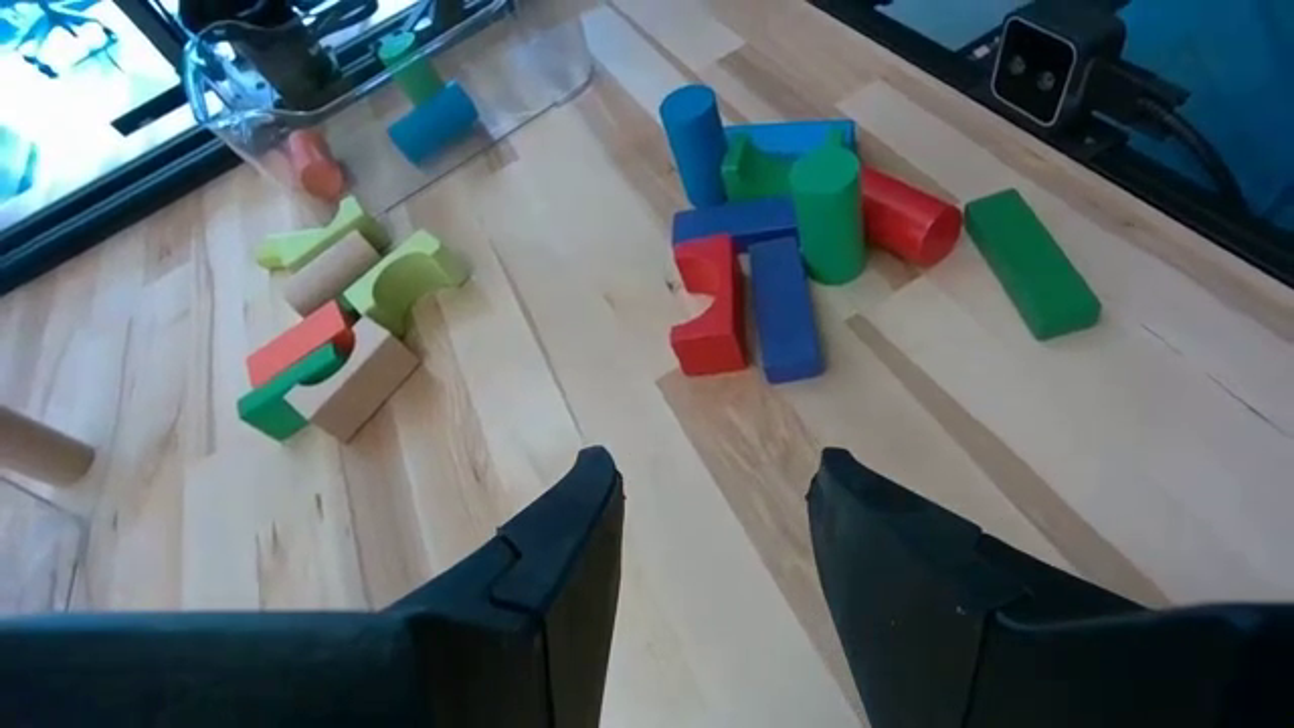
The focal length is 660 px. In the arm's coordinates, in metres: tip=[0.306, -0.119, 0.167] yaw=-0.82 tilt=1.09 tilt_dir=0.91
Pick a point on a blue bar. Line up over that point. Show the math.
Blue bar: pixel (779, 306)
Spot straight below the gripper: (824, 710)
Gap right in the image ≈ 0.011 m (measured in the arm's xy plane; from this camera angle, the point appears left of the landing spot)
Gap up in the image ≈ 0.162 m
Image right, in the arm's axes = (cos(yaw), sin(yaw)) = (cos(-0.82), sin(-0.82)) = (0.682, -0.731)
Image up, in the arm's axes = (-sin(yaw), cos(yaw)) = (0.731, 0.682)
Move = gap right · image right + gap up · image up = 0.011 · (0.682, -0.731) + 0.162 · (0.731, 0.682) = (0.126, 0.102) m
New position = tip + move = (0.306, -0.119) + (0.126, 0.102) = (0.432, -0.017) m
Distance to move = √(0.126² + 0.102²) = 0.162 m
Lined up already (within 0.02 m)? 0.162 ≥ 0.02, so no
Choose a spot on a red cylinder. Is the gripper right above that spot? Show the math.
Red cylinder: pixel (908, 215)
Spot straight below the gripper: (824, 710)
Gap right in the image ≈ 0.075 m
Gap up in the image ≈ 0.187 m
Image right, in the arm's axes = (cos(yaw), sin(yaw)) = (cos(-0.82), sin(-0.82)) = (0.682, -0.731)
Image up, in the arm's axes = (-sin(yaw), cos(yaw)) = (0.731, 0.682)
Move = gap right · image right + gap up · image up = 0.075 · (0.682, -0.731) + 0.187 · (0.731, 0.682) = (0.188, 0.073) m
New position = tip + move = (0.306, -0.119) + (0.188, 0.073) = (0.494, -0.046) m
Distance to move = √(0.188² + 0.073²) = 0.202 m
Lined up (within 0.02 m)? 0.202 ≥ 0.02, so no
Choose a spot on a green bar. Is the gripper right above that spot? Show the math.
Green bar: pixel (1032, 261)
Spot straight below the gripper: (824, 710)
Gap right in the image ≈ 0.118 m
Gap up in the image ≈ 0.157 m
Image right, in the arm's axes = (cos(yaw), sin(yaw)) = (cos(-0.82), sin(-0.82)) = (0.682, -0.731)
Image up, in the arm's axes = (-sin(yaw), cos(yaw)) = (0.731, 0.682)
Move = gap right · image right + gap up · image up = 0.118 · (0.682, -0.731) + 0.157 · (0.731, 0.682) = (0.195, 0.021) m
New position = tip + move = (0.306, -0.119) + (0.195, 0.021) = (0.501, -0.098) m
Distance to move = √(0.195² + 0.021²) = 0.196 m
Lined up (within 0.02 m)? 0.196 ≥ 0.02, so no
